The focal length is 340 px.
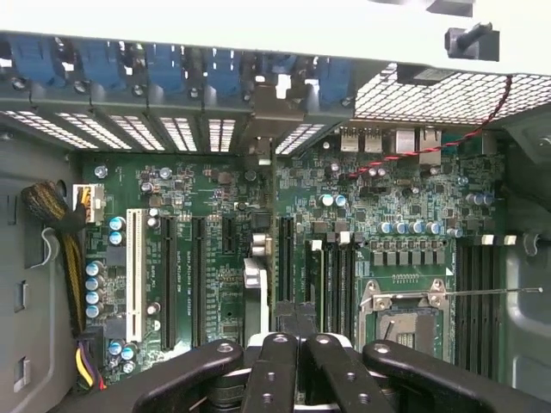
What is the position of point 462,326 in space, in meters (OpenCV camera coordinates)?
(0.152, 0.094, 0.272)

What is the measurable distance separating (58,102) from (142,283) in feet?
0.438

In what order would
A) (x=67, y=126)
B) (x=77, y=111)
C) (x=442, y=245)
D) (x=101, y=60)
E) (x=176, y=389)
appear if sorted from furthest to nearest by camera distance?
1. (x=442, y=245)
2. (x=67, y=126)
3. (x=77, y=111)
4. (x=101, y=60)
5. (x=176, y=389)

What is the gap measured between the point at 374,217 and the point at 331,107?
140 mm

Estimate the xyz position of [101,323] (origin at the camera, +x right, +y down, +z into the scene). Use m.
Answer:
(-0.118, 0.076, 0.228)

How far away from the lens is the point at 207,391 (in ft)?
0.310

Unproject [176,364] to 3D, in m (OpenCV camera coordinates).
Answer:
(-0.027, 0.042, 0.092)

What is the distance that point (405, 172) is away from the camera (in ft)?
0.871

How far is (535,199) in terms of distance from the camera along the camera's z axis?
0.844 ft

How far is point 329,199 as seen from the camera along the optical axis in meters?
0.246

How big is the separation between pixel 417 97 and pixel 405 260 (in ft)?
0.419

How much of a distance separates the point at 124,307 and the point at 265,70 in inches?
7.31

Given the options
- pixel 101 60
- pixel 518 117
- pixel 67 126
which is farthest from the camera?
pixel 518 117

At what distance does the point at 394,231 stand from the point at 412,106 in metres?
0.101

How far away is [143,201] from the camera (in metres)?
0.234

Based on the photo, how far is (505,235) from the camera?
262 mm

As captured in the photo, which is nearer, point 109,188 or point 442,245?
point 109,188

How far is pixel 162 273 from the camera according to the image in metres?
0.234

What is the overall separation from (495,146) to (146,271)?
0.271 metres

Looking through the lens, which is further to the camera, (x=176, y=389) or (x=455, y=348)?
(x=455, y=348)

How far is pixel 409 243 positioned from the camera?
26.5cm

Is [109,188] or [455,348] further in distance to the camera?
[455,348]

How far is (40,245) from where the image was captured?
0.180m
